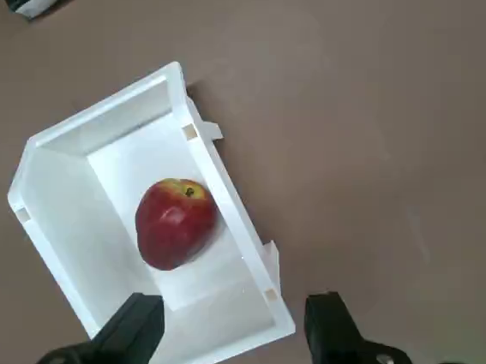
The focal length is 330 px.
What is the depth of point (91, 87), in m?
0.336
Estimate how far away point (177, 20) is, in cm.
32.2
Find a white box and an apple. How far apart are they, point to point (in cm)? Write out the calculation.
White box: pixel (87, 170), depth ≈ 33.7 cm
Apple: pixel (176, 215), depth ≈ 28.5 cm
Difference in the image plane ≈ 11.3 cm
Depth difference = 33.7 - 28.5 = 5.2 cm
Distance = √(difference in the image plane² + depth difference²) = √(11.3² + 5.2²) = 12.4 cm
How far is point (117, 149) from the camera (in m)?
0.344
